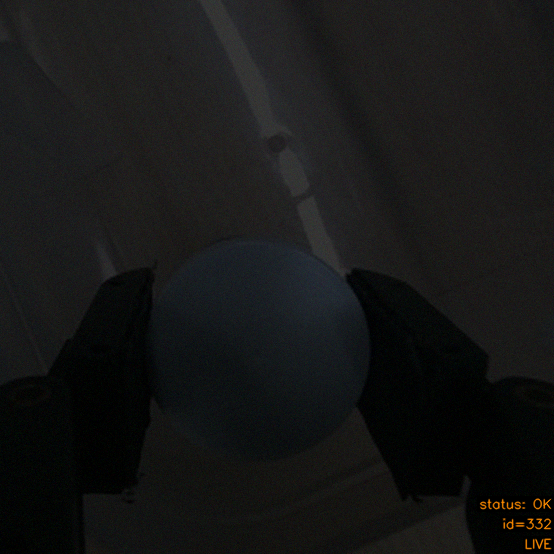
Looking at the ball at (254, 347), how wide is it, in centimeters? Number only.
3.8
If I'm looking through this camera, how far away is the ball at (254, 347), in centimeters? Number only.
8.2
